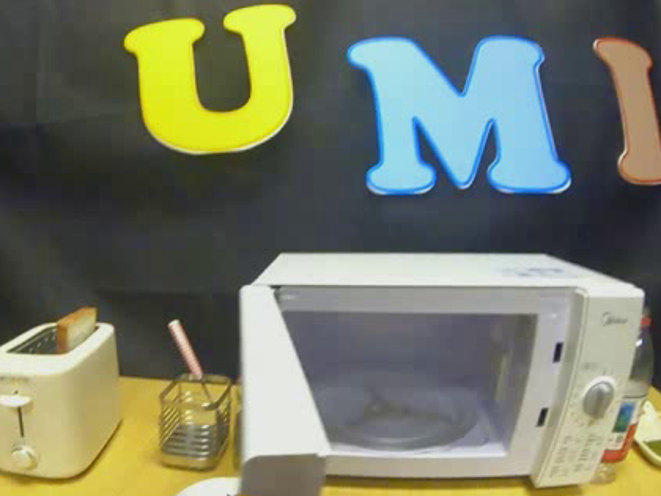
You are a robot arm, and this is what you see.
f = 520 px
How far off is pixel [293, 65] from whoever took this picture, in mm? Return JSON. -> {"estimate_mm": 853}
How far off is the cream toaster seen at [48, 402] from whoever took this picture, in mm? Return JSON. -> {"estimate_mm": 445}
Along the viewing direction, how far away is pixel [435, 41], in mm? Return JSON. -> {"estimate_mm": 827}
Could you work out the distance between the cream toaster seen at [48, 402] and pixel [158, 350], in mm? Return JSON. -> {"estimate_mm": 434}
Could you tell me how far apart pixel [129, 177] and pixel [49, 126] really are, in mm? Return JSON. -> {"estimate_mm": 210}
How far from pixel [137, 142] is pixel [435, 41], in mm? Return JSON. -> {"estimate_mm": 577}
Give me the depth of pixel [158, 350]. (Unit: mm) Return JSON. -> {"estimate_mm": 877}
